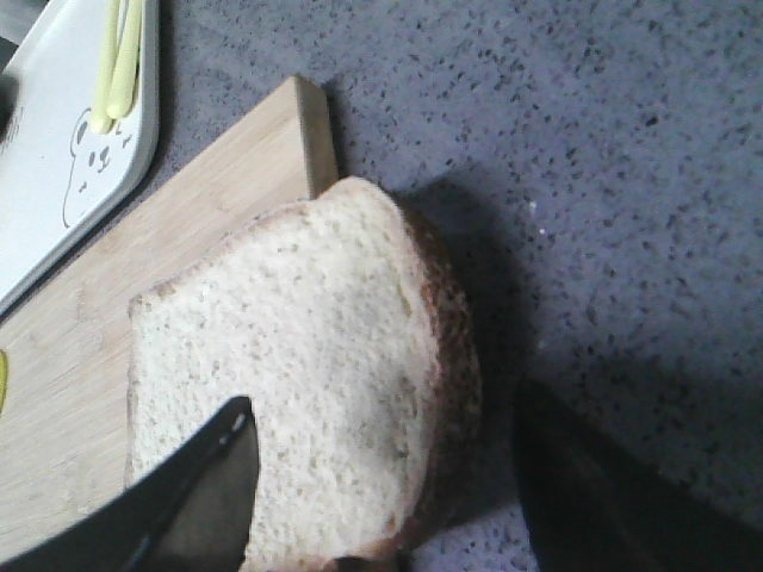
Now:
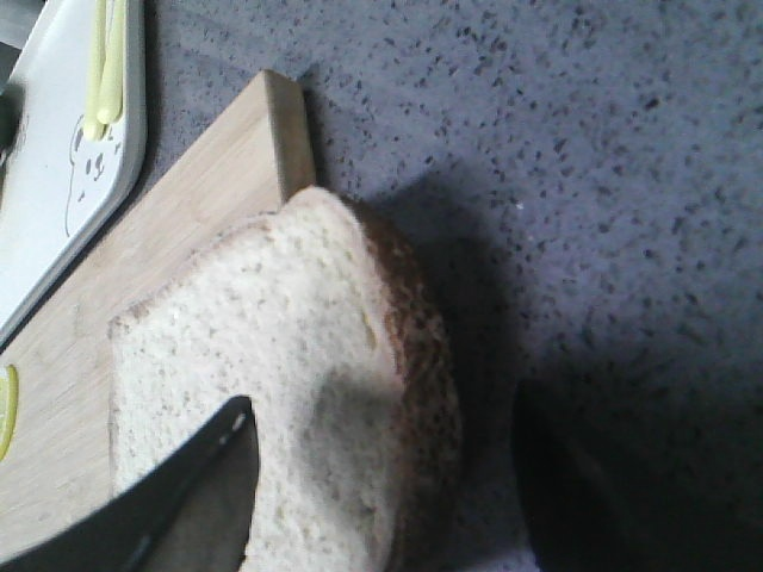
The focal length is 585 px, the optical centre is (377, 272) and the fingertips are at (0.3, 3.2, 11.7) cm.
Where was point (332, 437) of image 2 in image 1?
[367, 393]
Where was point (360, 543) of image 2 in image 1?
[393, 483]
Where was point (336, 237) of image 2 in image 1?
[375, 221]
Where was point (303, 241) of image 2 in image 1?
[341, 224]
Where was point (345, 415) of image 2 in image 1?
[380, 374]
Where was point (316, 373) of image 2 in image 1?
[352, 339]
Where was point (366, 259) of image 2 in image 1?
[404, 239]
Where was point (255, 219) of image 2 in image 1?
[293, 205]
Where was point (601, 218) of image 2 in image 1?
[606, 215]
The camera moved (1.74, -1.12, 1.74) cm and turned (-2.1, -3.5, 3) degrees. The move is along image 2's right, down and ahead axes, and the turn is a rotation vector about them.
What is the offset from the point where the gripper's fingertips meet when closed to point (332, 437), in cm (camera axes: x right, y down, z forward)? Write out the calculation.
In image 1: (367, 393)
Lens distortion: small
Without the rotation = (367, 393) rotated by (2.1, 3.5, -3) degrees = (408, 370)
Shift in x = 408 − 332 = 76 px
Pixels from centre = 408 − 377 = 31 px
Depth = (focal length × move right − pixels from centre × move ahead) ÷ shift = (585 × 1.74 − 31 × 1.74) ÷ 76 = (1017.9 − 53.94) ÷ 76 = 963.96 ÷ 76 = 12.7 cm
Right of the camera = (x − centre x) × depth ÷ focal length = (332 − 377) × 12.7 ÷ 585 = -1.0 cm
Down from the camera = (y − centre y) × depth ÷ focal length = (437 − 272) × 12.7 ÷ 585 = 3.6 cm
Offset = (right, down, depth) − fingertips = (-1.0, 3.6, 12.7) − (0.3, 3.2, 11.7) = (-1.3, 0.4, 1.0) cm
Would the fingertips close on that exact spot? maybe
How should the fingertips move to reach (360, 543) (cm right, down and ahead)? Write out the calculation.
In image 1: (393, 483)
Lens distortion: small
Without the rotation = (393, 483) rotated by (2.1, 3.5, -3) degrees = (439, 458)
Shift in y = 458 − 543 = -85 px
Pixels from centre = 458 − 272 = 186 px
Depth = (focal length × move down − pixels from centre × move ahead) ÷ shift = (585 × (-1.12) − 186 × 1.74) ÷ (-85) = (-655.2 − 323.64) ÷ (-85) = -978.84 ÷ (-85) = 11.5 cm
Right of the camera = (x − centre x) × depth ÷ focal length = (360 − 377) × 11.5 ÷ 585 = -0.3 cm
Down from the camera = (y − centre y) × depth ÷ focal length = (543 − 272) × 11.5 ÷ 585 = 5.3 cm
Offset = (right, down, depth) − fingertips = (-0.3, 5.3, 11.5) − (0.3, 3.2, 11.7) = (-0.6, 2.1, -0.2) cm
Would the fingertips close on that exact spot? no
